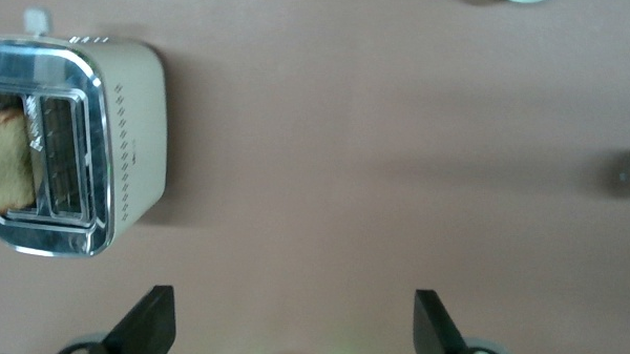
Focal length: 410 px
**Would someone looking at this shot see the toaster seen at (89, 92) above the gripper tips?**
yes

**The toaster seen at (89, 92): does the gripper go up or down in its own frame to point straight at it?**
up

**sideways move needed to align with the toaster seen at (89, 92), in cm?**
23.1 centimetres to the left

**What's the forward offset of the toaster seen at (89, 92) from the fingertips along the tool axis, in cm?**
26.8 centimetres

